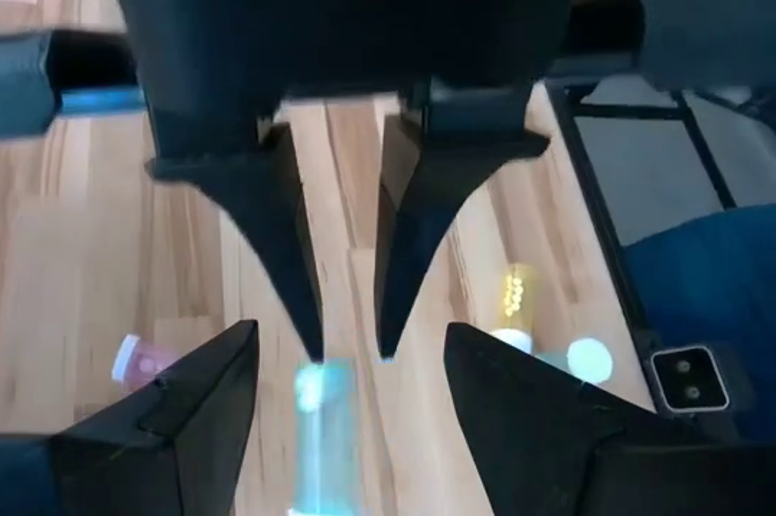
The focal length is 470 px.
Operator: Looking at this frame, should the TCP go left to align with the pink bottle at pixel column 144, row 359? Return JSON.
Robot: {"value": true}
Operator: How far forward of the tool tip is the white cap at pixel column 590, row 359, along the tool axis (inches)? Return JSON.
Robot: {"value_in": 6.1}
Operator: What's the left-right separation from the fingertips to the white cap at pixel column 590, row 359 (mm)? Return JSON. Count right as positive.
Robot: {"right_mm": 158}
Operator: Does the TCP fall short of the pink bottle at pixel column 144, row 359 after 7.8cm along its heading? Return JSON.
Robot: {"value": true}
